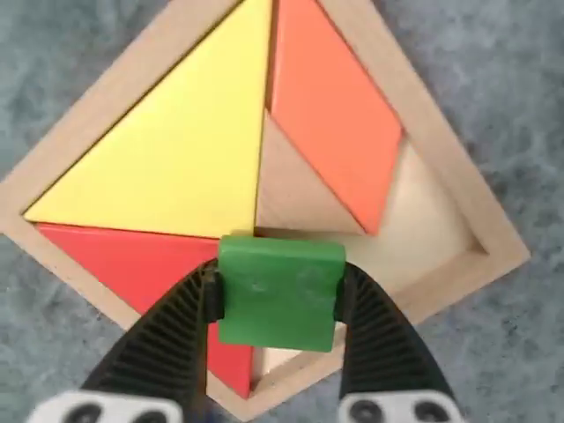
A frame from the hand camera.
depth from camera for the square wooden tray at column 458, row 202 ~13.2 cm.
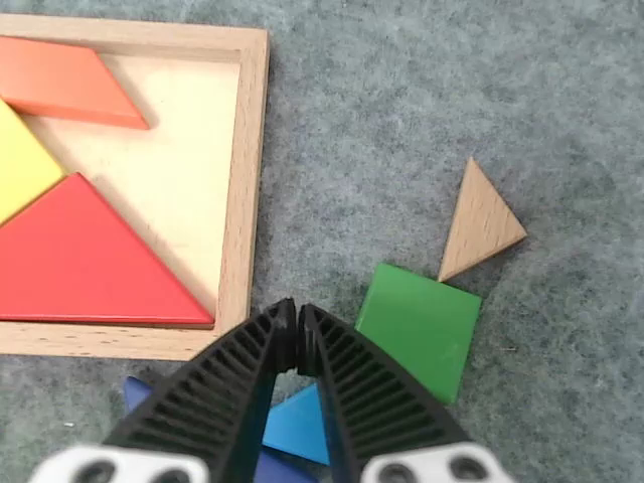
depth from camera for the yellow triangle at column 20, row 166 ~15.4 cm.
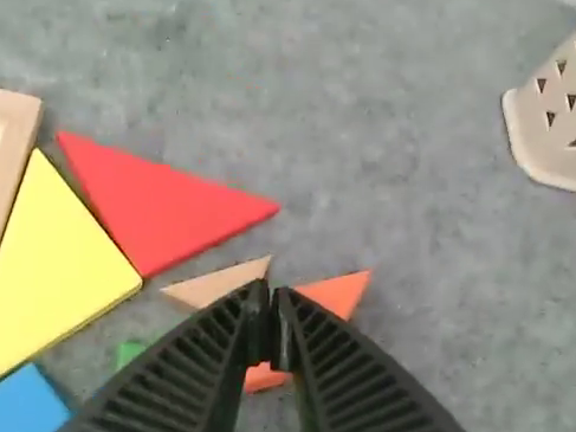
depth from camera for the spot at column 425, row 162 ~28.7 cm.
